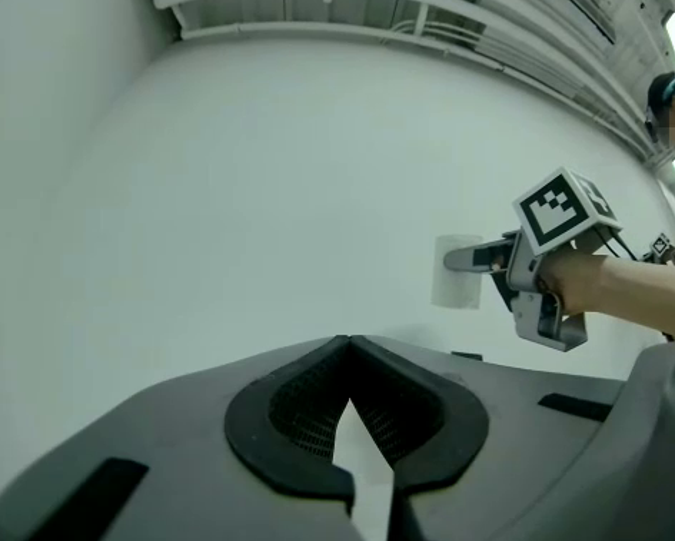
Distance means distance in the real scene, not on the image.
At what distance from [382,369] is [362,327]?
1.048 feet

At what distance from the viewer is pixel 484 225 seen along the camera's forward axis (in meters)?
0.502

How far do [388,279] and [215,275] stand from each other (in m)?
0.341

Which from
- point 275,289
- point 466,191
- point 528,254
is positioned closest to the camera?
point 528,254

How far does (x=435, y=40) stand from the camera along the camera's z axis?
69.0 centimetres

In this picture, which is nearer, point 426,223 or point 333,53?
point 426,223

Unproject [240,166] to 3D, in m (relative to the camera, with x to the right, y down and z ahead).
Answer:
(-0.241, -0.248, 0.464)

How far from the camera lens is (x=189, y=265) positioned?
390 millimetres

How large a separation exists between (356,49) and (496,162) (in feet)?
2.802

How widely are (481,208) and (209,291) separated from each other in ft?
2.274

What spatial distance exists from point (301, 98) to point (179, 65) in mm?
699

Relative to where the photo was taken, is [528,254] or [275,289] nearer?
[528,254]

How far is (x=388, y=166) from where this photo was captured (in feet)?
1.704

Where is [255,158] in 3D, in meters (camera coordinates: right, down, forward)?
(-0.211, -0.277, 0.476)

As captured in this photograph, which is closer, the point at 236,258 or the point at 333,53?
the point at 236,258

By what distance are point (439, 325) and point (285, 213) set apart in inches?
15.68

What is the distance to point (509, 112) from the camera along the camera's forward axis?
74.5cm

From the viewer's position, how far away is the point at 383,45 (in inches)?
29.56

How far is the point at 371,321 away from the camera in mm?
406

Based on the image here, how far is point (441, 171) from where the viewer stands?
54.1 cm

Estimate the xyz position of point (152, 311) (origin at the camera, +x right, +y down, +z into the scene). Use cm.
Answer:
(-36.2, 9.4, 35.6)

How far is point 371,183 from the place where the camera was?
494 mm

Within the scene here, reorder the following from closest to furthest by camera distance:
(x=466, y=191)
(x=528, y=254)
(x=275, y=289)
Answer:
(x=528, y=254), (x=275, y=289), (x=466, y=191)
